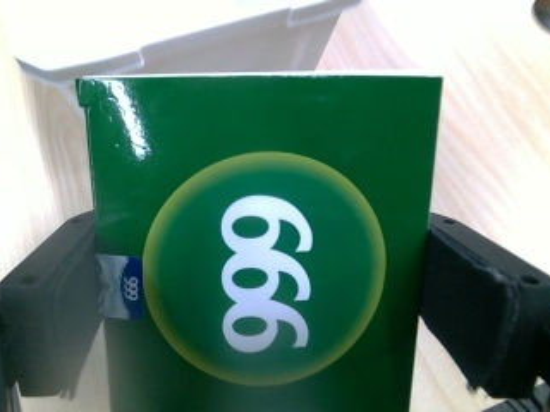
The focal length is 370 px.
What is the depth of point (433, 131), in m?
0.079
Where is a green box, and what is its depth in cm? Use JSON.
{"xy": [262, 170], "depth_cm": 8.1}
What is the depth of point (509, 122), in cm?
29.4
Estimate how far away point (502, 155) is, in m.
0.286
